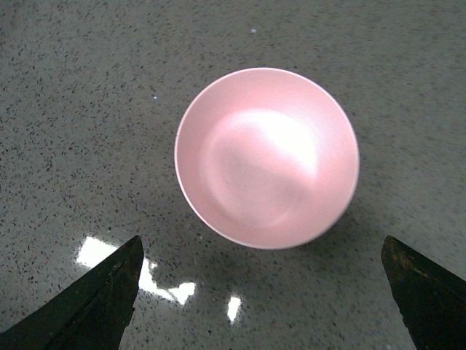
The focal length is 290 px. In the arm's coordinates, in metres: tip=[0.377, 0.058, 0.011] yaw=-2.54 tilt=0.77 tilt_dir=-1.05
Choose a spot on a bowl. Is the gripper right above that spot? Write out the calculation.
Bowl: pixel (267, 154)
Where the gripper would land: (229, 246)
Gap right in the image: about 0.028 m
Gap up in the image: about 0.071 m
Image right, in the arm's axes = (cos(yaw), sin(yaw)) = (cos(-2.54), sin(-2.54)) = (-0.824, -0.566)
Image up, in the arm's axes = (-sin(yaw), cos(yaw)) = (0.566, -0.824)
Move = gap right * image right + gap up * image up = 0.028 * (-0.824, -0.566) + 0.071 * (0.566, -0.824) = (0.017, -0.074) m
Target = tip + move = (0.377, 0.058) + (0.017, -0.074) = (0.394, -0.016) m
Distance to move = sqrt(0.017^2 + (-0.074)^2) = 0.076 m
Lined up (within 0.02 m)? 0.076 >= 0.02, so no
